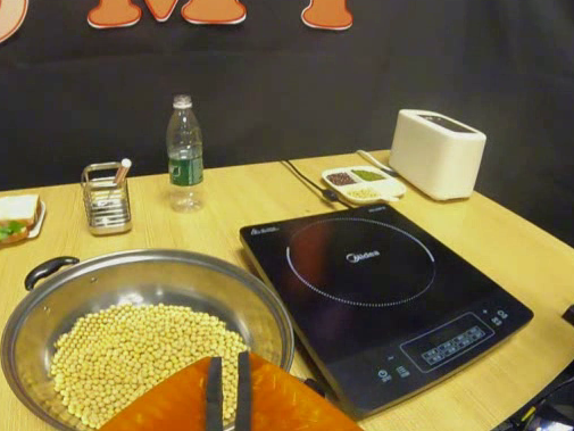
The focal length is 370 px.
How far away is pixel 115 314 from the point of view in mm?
371

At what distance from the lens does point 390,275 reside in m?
0.44

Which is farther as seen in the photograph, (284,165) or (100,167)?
(284,165)

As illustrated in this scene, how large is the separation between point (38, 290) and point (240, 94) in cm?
71.7

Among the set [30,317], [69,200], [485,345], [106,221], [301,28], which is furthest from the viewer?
[301,28]

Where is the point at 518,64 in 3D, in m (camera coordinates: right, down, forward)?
(0.815, -0.536, 0.946)

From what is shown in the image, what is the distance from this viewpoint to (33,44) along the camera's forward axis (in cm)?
57.9

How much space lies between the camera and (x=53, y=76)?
647 mm

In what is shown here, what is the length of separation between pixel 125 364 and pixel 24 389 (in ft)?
0.38

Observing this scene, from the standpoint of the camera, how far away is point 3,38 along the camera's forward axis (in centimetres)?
53.4

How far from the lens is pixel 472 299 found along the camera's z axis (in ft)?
1.33

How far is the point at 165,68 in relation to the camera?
0.75 metres

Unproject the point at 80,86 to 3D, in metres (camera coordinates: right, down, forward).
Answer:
(-0.470, -0.334, 0.689)

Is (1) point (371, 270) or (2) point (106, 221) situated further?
(2) point (106, 221)

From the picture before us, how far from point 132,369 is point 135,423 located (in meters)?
0.27

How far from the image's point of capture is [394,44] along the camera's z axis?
871 mm

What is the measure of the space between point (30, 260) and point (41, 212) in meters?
0.15

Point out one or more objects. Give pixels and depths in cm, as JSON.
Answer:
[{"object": "sandwich", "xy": [2, 220], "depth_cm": 47.3}, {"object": "bottle", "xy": [184, 152], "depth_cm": 61.2}, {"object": "cooktop", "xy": [379, 297], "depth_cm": 40.9}, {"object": "toaster", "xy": [437, 154], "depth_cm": 70.3}, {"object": "divided dish", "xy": [363, 182], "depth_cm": 75.2}, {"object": "pot", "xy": [147, 333], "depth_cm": 36.1}]
